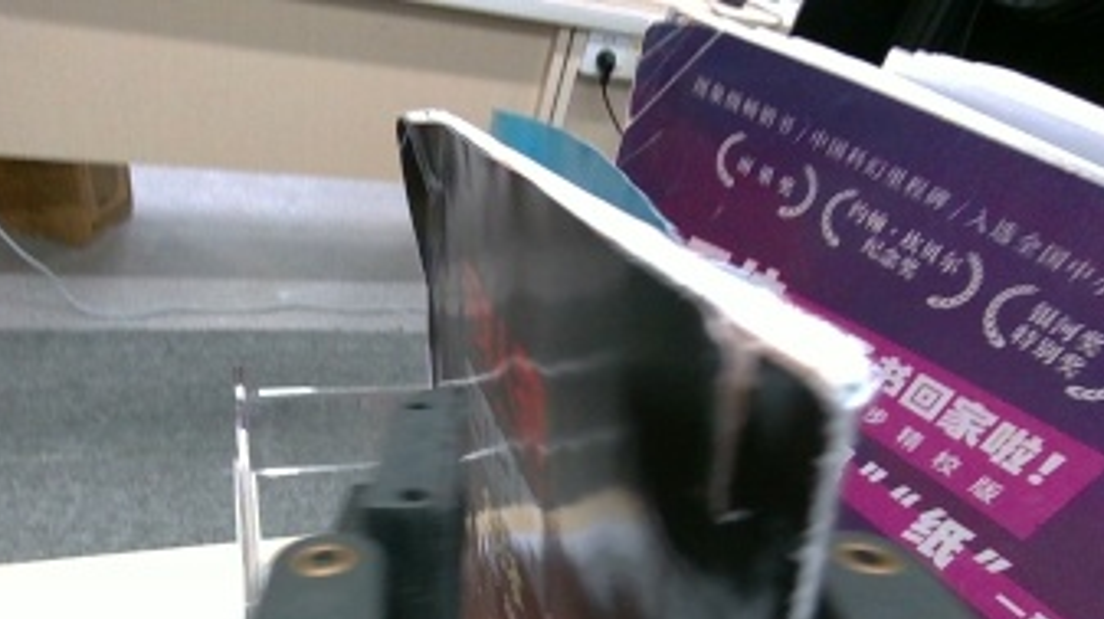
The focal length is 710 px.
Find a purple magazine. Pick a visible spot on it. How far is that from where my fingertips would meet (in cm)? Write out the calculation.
Where the fingertips would meet: at (557, 440), depth ~ 11.4 cm
Purple magazine: at (997, 266), depth ~ 14.6 cm
Forward = object depth - fingertip depth = 14.6 - 11.4 = 3.2 cm
Right of the fingertips ~ 9.4 cm
Down from the fingertips ~ -3.4 cm
Distance = sqrt(forward**2 + right**2 + down**2) = sqrt(3.2**2 + 9.4**2 + (-3.4)**2) = 10.5 cm
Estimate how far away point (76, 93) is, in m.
1.205
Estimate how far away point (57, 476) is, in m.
1.145
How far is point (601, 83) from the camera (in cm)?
143.4
